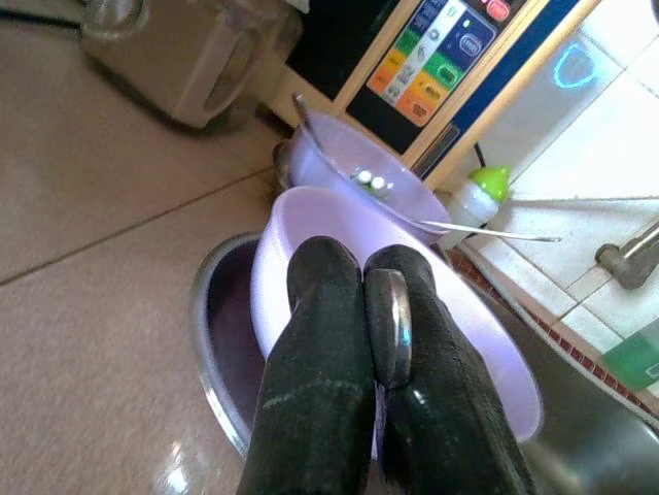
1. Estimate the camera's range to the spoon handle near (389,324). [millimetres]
The spoon handle near (389,324) sits about 66 millimetres away.
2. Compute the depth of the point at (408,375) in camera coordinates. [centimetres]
Roughly 6.2 centimetres.
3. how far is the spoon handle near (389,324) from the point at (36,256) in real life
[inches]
Estimated: 6.5 inches.
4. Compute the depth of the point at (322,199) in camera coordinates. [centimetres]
Its depth is about 22.7 centimetres.
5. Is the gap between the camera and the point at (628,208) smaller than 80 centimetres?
Yes.
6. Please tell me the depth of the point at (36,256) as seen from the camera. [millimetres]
Roughly 169 millimetres from the viewpoint.
